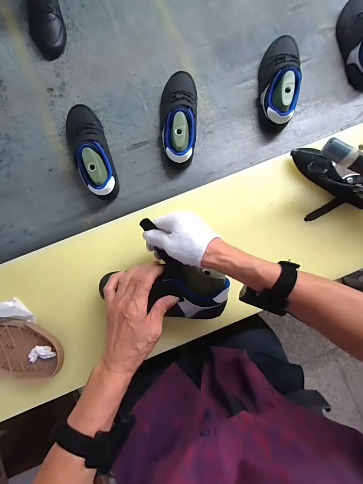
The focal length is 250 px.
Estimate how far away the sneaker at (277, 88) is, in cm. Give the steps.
Edge pixels: (280, 36), (279, 130)
Actual size across the view ≈ 20.2 cm
Apparent size = √((280 − 279)² + (130 − 36)²) = 94 px
Depth = focal length × actual size / apparent size = 250 × 20.2 / 94 = 53.7 cm
